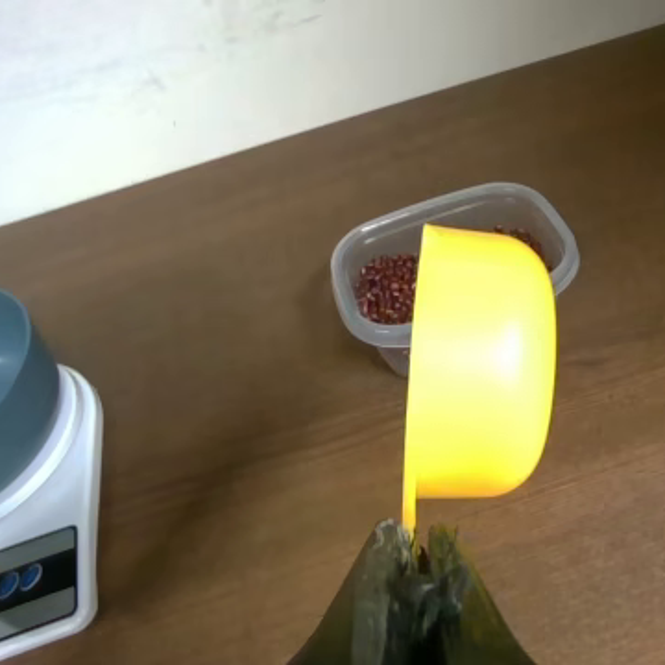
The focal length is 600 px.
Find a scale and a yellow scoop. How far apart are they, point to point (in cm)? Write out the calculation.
Scale: pixel (23, 542), depth ≈ 37.5 cm
Yellow scoop: pixel (483, 342), depth ≈ 9.4 cm
Offset in the image plane ≈ 29.2 cm
Depth offset = 37.5 − 9.4 = 28.1 cm
Straight-line distance = √(offset in the image plane² + depth offset²) = √(29.2² + 28.1²) = 40.5 cm
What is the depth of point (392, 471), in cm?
39.1
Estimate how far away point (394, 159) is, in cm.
62.0
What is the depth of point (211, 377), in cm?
46.7
